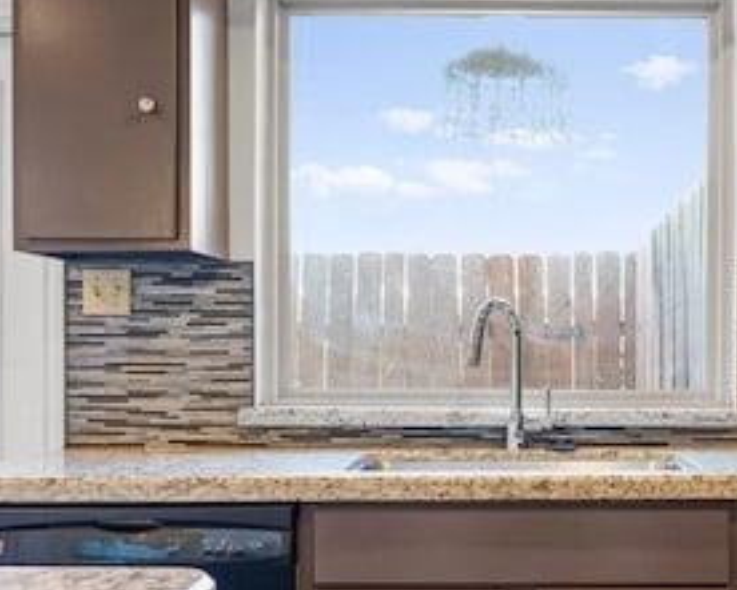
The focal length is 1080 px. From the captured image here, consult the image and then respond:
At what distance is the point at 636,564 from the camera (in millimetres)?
1908

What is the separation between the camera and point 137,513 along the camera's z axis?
2.00m

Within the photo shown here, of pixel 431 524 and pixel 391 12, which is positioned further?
pixel 391 12

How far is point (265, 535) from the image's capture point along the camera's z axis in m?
1.96

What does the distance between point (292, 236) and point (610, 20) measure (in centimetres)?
94

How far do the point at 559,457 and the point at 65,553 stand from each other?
1040 millimetres

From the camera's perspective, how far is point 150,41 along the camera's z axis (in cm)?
234

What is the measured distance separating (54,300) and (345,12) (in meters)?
0.98

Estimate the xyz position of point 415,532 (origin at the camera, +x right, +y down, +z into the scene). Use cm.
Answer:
(9, 43, 195)

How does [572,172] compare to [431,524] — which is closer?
[431,524]

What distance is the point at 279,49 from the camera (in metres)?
2.69

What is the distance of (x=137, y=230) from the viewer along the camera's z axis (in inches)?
91.5

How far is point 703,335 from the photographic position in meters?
2.53

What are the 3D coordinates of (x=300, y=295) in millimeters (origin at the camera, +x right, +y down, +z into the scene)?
(-160, 3, 2680)

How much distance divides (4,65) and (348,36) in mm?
830

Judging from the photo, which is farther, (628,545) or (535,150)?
(535,150)

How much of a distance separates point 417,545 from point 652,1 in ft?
4.78

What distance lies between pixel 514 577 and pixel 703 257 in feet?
3.37

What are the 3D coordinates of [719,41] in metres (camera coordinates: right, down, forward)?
(0.85, -0.61, 2.57)

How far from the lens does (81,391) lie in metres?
2.62

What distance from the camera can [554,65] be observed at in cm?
264
